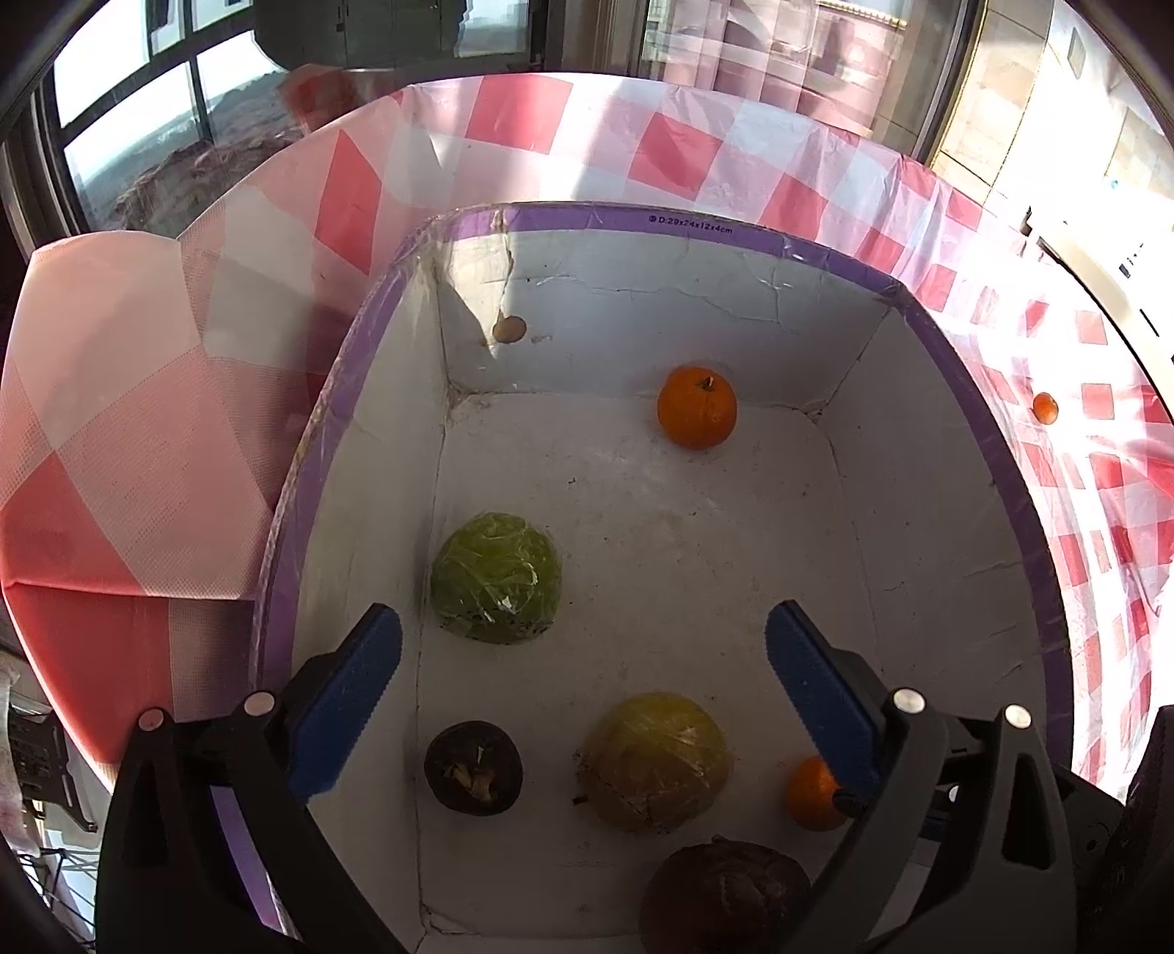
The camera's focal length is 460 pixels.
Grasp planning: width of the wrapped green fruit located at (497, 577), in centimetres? 5.7 cm.
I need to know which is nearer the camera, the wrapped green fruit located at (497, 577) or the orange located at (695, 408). The wrapped green fruit.
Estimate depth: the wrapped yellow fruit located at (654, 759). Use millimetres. 146 mm.
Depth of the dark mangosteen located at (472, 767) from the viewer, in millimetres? 145 mm.
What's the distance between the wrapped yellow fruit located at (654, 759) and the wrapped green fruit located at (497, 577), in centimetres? 9.5 cm.
